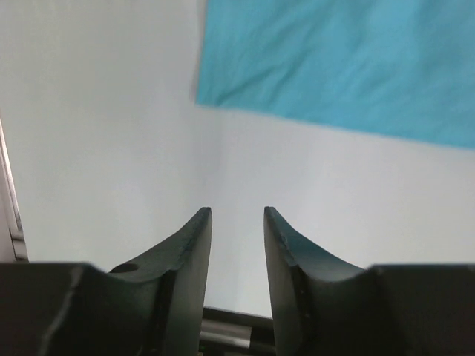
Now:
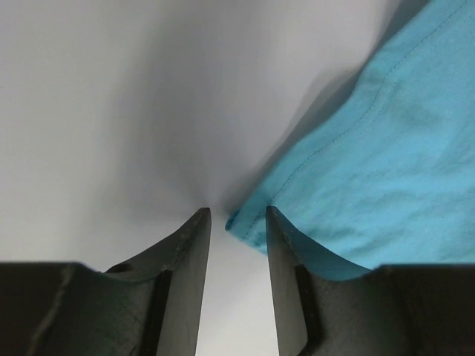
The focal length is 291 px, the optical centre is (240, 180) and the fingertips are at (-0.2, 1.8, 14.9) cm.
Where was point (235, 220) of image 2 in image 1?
[199, 92]
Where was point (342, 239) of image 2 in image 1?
[268, 77]
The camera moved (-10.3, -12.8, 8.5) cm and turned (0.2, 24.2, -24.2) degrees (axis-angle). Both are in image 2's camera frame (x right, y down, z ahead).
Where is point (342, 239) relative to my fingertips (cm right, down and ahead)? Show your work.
Match in image 1: (268, 77)
Lens distortion: small
Corrected for the turn = (268, 77) rotated by (-0.2, -24.2, 24.2) degrees = (187, 71)
Disparity in y = 71 − 239 = -168 px
Pixels from centre = 71 − 180 = -109 px
Depth = (focal length × move down − pixels from centre × move ahead) / disparity = (291 × (-12.8) − (-109) × 8.5) / (-168) = (-3724.8 − (-926.5)) / (-168) = -2798.3 / (-168) = 16.7 cm
Right of the camera = (x − centre x) × depth / focal length = (342 − 240) × 16.7 / 291 = 5.9 cm
Down from the camera = (y − centre y) × depth / focal length = (239 − 180) × 16.7 / 291 = 3.4 cm
From the fingertips = (right, down, depth) − fingertips = (5.9, 3.4, 16.7) − (-0.2, 1.8, 14.9) = (6.1, 1.6, 1.8) cm
Between the fingers? no
